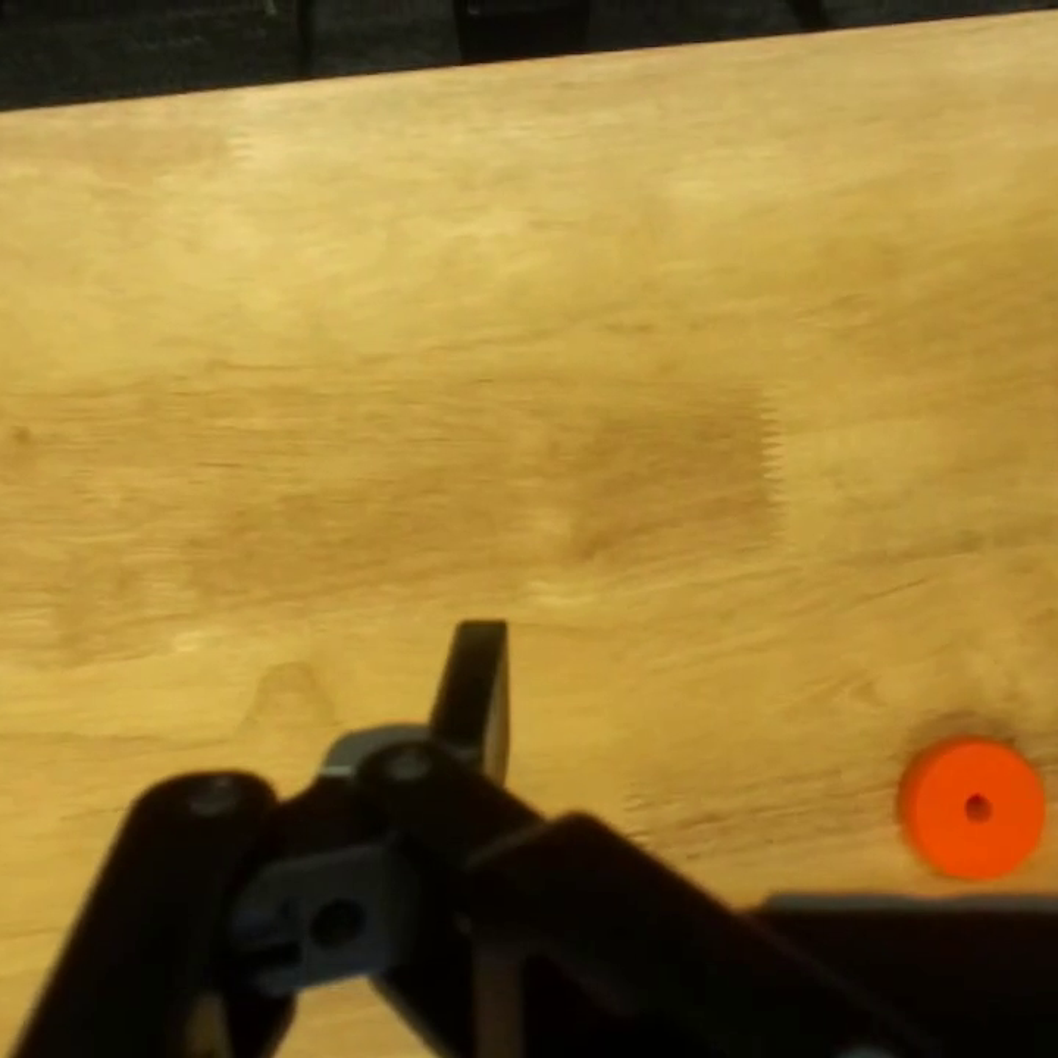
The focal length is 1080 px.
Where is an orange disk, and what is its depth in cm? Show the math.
Position in the image: (970, 803)
Endpoints: (898, 808), (1045, 808)
Size in pixels = 1045 - 898 = 147 px
Physical size ≈ 4.0 cm
Distance = focal length * physical size / size in pixels = 1080 * 4.0 / 147 = 29.4 cm
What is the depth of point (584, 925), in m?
0.084
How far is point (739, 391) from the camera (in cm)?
29.6
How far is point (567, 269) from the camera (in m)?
0.298
